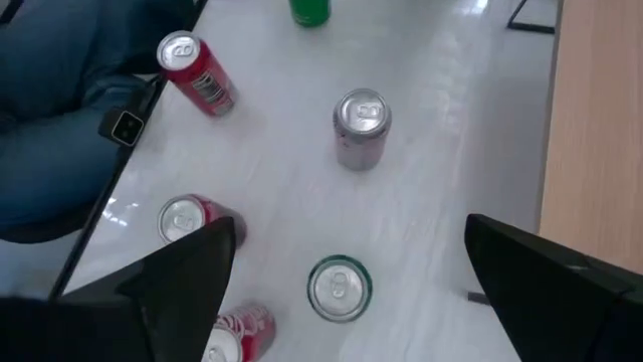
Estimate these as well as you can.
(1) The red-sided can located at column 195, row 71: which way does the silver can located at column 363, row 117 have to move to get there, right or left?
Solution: left
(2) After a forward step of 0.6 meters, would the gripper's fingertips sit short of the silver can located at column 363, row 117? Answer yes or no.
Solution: no
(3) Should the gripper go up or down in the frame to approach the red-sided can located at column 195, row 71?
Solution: up
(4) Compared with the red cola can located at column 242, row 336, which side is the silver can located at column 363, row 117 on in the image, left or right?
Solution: right
